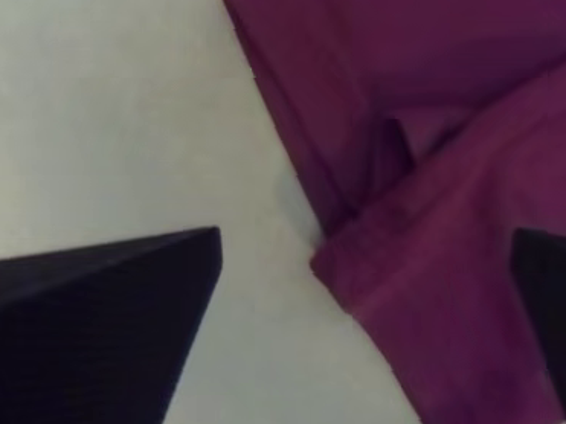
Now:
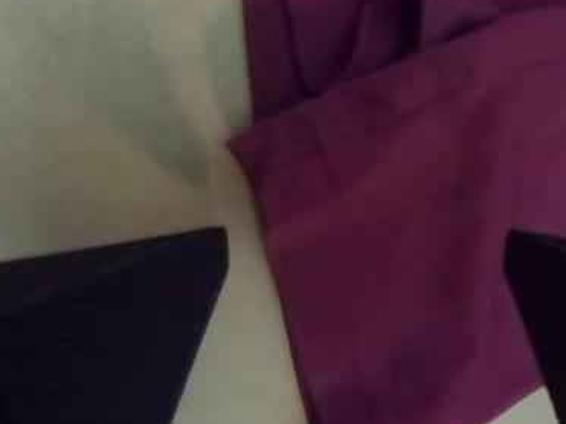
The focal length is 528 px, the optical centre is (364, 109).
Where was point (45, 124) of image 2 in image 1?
hidden
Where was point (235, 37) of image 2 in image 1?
[294, 188]
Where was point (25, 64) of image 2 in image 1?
hidden
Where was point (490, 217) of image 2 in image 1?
hidden
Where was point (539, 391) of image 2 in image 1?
out of view
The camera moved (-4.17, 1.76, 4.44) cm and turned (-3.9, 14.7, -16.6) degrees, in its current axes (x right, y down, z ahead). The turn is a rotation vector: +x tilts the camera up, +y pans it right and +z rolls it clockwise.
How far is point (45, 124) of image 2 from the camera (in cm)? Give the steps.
Match in image 1: hidden, so can't triangulate
Depth by eye: about 10.4 cm
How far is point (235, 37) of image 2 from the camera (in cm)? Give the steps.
Match in image 1: (294, 188)
Lens distortion: small
Without the rotation = (294, 188) rotated by (3.9, -14.7, 16.6) degrees = (134, 111)
Shift in x = 134 - 235 = -101 px
Pixels from centre = 134 - 364 = -230 px
Depth = (focal length * move right - pixels from centre * move ahead) / shift = (528 * (-4.17) - (-230) * 4.44) / (-101) = (-2201.76 - (-1021.2)) / (-101) = -1180.56 / (-101) = 11.7 cm
